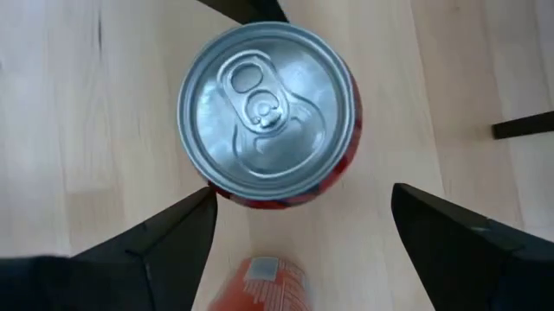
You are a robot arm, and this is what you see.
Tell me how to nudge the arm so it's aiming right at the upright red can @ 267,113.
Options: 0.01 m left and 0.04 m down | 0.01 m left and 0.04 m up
0.01 m left and 0.04 m up
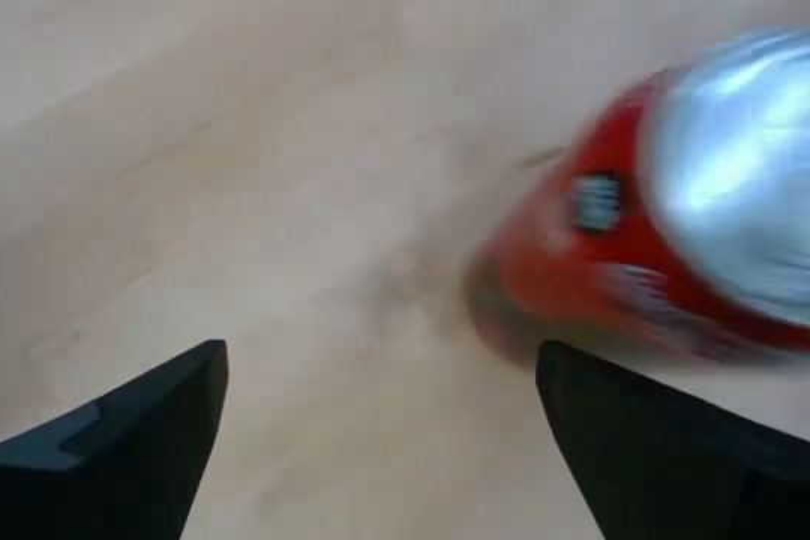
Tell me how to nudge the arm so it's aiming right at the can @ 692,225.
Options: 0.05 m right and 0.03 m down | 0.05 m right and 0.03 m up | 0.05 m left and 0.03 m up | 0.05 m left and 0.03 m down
0.05 m right and 0.03 m up
